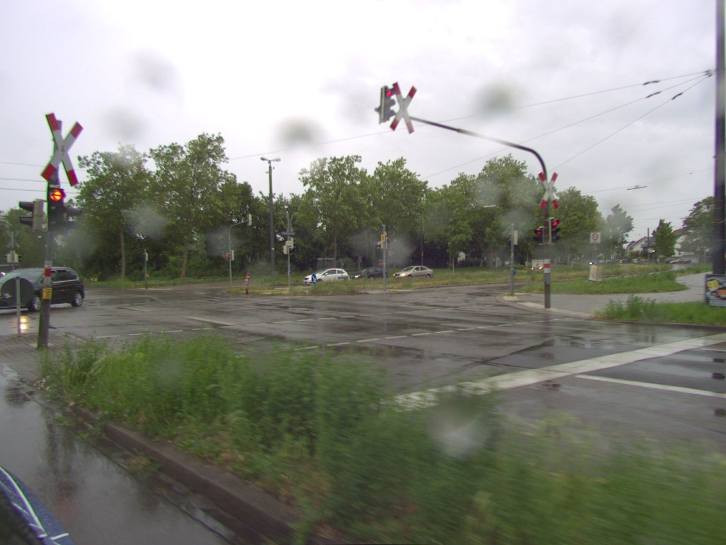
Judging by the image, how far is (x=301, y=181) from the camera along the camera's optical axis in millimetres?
47234

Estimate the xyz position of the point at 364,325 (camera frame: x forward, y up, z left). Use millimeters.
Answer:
(11657, -1330, -52)

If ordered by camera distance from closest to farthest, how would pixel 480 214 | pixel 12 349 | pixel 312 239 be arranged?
pixel 12 349
pixel 312 239
pixel 480 214

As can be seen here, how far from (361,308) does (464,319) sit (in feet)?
14.1

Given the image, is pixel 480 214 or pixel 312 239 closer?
pixel 312 239

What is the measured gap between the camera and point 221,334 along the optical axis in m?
10.6

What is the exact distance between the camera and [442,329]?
1069 centimetres

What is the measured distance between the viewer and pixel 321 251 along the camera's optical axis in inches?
2255

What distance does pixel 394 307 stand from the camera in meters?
16.0

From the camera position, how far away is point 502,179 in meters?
61.0

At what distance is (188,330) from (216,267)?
152ft

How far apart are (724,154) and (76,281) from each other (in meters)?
24.1

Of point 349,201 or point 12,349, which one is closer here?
point 12,349

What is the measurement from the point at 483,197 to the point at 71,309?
182 ft

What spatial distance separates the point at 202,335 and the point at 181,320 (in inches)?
128

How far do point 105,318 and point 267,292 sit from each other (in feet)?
41.6

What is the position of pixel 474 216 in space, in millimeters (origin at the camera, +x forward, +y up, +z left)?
(63181, 7608, -15798)

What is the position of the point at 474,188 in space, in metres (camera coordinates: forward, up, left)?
(65.09, 11.88, -16.32)

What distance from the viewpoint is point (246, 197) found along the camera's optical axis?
5566 cm

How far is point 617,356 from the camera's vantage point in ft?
23.6

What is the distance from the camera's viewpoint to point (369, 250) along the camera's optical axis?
64798mm

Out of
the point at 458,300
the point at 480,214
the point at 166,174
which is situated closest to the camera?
the point at 458,300

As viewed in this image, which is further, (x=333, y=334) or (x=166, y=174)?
(x=166, y=174)
